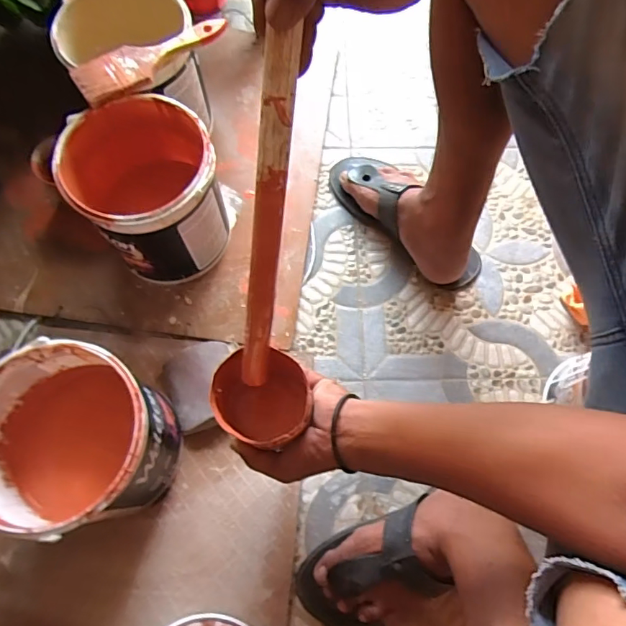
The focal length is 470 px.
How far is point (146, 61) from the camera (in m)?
0.585
